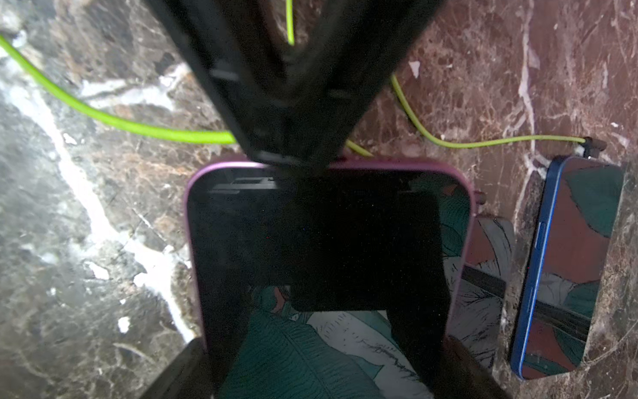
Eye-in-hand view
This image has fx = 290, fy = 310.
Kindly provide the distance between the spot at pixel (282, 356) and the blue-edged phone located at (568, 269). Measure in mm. Close to 218mm.
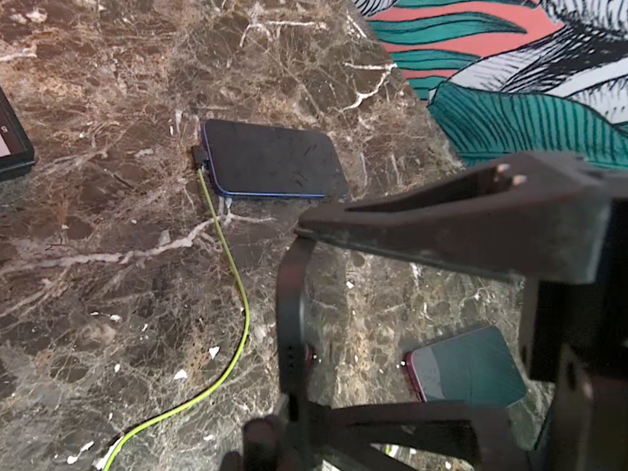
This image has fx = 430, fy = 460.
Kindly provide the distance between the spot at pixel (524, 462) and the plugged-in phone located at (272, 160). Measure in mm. Close to 295mm.
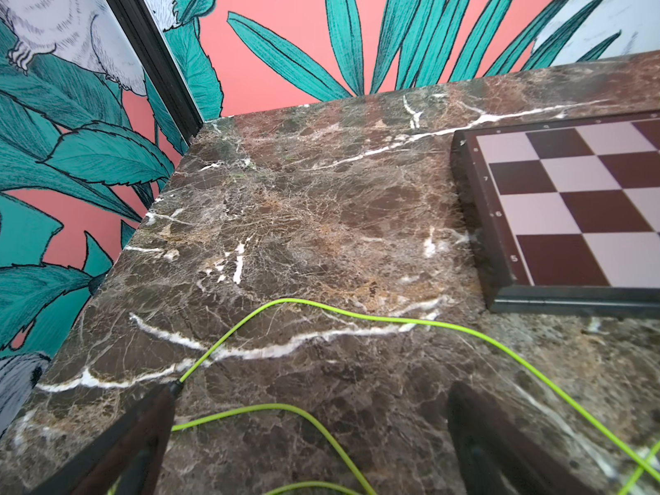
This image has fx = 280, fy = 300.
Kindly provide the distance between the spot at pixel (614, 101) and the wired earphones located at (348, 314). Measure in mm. Close to 311mm.
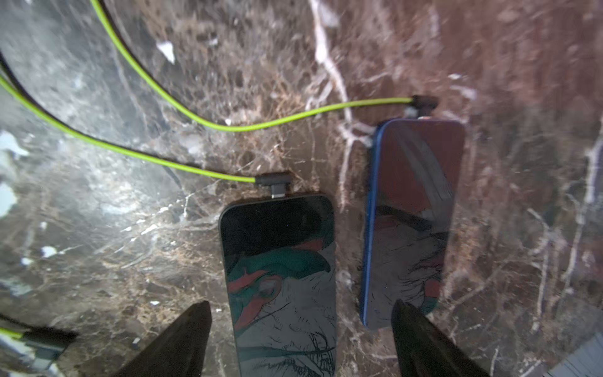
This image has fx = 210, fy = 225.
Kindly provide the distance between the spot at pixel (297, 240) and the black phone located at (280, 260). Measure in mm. Close to 17mm.
